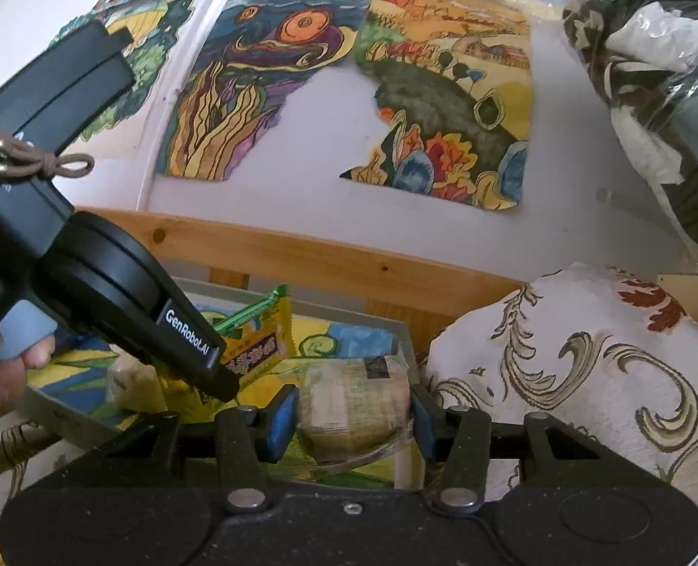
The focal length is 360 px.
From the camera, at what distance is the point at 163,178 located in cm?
48.4

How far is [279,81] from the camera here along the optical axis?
1.530ft

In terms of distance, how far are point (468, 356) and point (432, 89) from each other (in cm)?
38.1

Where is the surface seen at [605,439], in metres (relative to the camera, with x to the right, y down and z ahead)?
(0.117, 0.069, 0.123)

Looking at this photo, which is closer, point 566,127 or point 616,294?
point 616,294

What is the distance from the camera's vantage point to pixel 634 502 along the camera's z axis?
40 millimetres

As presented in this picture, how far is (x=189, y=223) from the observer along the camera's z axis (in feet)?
1.35

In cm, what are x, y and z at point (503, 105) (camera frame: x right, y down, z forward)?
(21.5, -25.5, 43.5)

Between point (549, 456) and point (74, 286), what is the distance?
0.13m

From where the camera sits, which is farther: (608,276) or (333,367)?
(608,276)

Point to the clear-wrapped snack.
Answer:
(354, 408)

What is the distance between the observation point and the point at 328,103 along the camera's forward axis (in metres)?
0.46

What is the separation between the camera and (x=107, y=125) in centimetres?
49.4

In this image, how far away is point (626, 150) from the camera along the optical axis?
12.38 inches

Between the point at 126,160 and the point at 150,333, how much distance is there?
1.775 ft

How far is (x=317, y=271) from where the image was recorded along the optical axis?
39.6cm

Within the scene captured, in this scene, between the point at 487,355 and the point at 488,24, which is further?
the point at 488,24

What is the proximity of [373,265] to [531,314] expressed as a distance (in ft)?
0.60
